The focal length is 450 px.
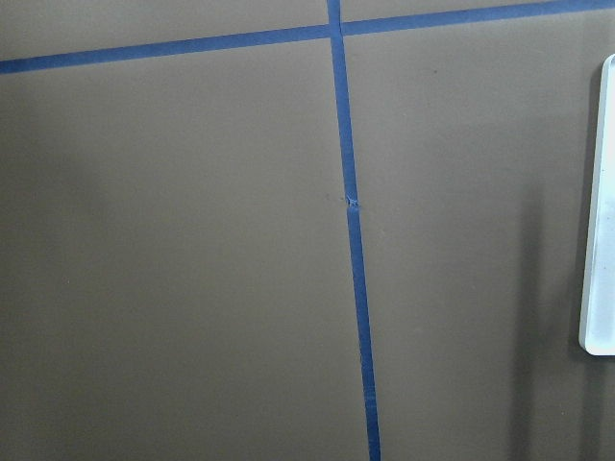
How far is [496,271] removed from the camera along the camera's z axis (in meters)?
0.36

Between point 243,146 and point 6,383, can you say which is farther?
point 6,383

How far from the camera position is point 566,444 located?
38.2cm

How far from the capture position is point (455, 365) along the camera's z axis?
0.37m

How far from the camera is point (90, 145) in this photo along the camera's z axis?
35.3cm

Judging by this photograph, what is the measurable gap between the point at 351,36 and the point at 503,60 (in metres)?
0.12

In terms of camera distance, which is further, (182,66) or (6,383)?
(6,383)

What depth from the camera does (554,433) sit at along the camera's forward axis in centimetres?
38.1

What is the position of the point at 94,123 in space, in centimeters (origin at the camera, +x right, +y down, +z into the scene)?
(-16.8, -8.6, 35.1)

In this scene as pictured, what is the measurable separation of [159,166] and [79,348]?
0.547ft

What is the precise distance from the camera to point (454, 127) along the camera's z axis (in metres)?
0.35

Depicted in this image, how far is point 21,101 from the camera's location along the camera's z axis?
1.146 feet

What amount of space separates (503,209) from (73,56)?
358mm

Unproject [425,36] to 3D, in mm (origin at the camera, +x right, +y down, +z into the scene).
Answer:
(90, -151, 343)

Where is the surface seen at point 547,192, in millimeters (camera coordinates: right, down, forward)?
(191, -32, 357)

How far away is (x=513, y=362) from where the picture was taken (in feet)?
1.23

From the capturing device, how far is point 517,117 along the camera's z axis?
0.35m

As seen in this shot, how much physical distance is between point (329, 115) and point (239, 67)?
78 mm

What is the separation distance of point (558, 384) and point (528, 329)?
56 millimetres

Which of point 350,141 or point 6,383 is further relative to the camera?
point 6,383

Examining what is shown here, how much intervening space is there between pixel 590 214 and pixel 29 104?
1.490 ft
